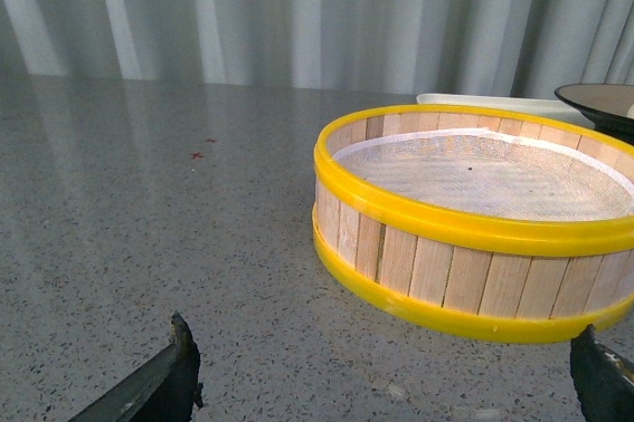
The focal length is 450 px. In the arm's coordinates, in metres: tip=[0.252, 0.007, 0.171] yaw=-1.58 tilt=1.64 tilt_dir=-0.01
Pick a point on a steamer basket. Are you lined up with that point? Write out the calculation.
Steamer basket: at (459, 272)
Where the gripper would land if lowered vertically: below the image
Gap right in the image ~ 0.048 m
Gap up in the image ~ 0.103 m
Image right, in the arm's axes = (cos(yaw), sin(yaw)) = (cos(-1.58), sin(-1.58)) = (-0.009, -1.000)
Image up, in the arm's axes = (-sin(yaw), cos(yaw)) = (1.000, -0.009)
Move = gap right * image right + gap up * image up = 0.048 * (-0.009, -1.000) + 0.103 * (1.000, -0.009) = (0.103, -0.049) m
New position = tip + move = (0.252, 0.007) + (0.103, -0.049) = (0.355, -0.042) m
Length of the move = sqrt(0.103**2 + (-0.049)**2) = 0.114 m
Lined up (within 0.02 m)? 0.114 >= 0.02, so no
